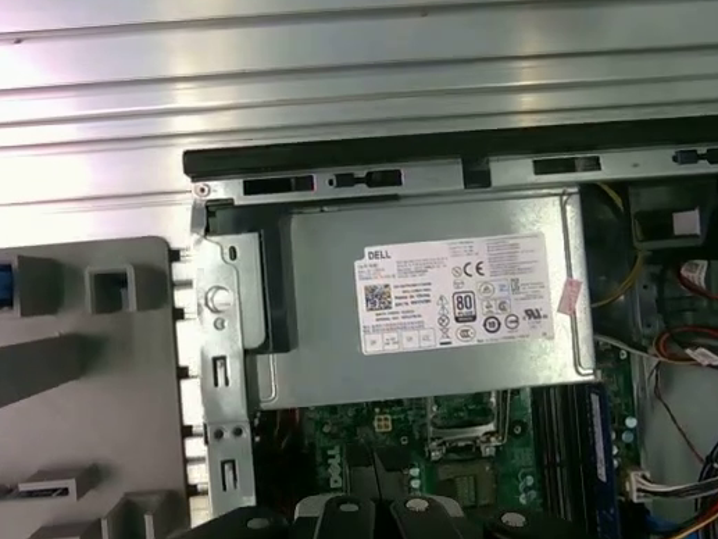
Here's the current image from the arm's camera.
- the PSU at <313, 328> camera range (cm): 21.7
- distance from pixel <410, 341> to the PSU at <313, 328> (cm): 3.9
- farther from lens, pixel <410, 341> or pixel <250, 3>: pixel <250, 3>
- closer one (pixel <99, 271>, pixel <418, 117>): pixel <99, 271>
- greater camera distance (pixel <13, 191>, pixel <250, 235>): pixel <13, 191>
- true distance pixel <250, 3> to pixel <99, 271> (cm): 21.1
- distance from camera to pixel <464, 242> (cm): 22.2
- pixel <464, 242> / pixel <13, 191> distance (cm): 31.8
